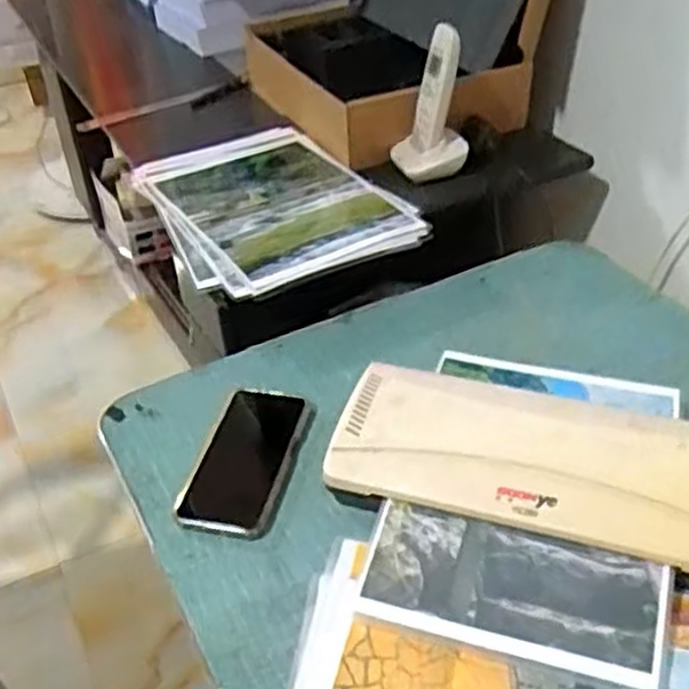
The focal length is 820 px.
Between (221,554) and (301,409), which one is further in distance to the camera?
(301,409)

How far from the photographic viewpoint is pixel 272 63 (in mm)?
1150

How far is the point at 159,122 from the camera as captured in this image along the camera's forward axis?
4.144 feet

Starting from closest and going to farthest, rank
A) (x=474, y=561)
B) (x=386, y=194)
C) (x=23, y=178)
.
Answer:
(x=474, y=561), (x=386, y=194), (x=23, y=178)

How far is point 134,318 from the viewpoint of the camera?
1.882 meters

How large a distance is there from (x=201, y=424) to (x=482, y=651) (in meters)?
0.334

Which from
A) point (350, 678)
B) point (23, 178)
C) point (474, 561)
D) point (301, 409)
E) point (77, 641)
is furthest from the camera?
point (23, 178)

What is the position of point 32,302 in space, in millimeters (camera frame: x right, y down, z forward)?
(-699, -92, 1844)

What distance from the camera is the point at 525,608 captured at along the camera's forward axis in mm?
581

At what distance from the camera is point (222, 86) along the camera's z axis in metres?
1.339

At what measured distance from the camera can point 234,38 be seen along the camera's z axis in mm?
1439

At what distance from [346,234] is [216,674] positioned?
496mm

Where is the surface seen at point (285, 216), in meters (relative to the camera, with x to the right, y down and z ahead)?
(-0.068, -0.143, 0.948)

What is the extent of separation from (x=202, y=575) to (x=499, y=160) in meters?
0.641

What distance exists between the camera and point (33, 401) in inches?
60.82

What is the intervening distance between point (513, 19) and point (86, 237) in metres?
1.367

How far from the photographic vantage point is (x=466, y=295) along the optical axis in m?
0.919

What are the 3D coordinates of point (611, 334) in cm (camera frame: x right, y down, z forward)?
(27.0, -0.9, 84.6)

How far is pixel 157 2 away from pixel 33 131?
4.183 ft

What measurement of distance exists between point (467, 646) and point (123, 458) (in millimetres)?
354

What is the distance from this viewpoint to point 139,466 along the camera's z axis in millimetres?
731

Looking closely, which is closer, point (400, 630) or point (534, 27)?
point (400, 630)
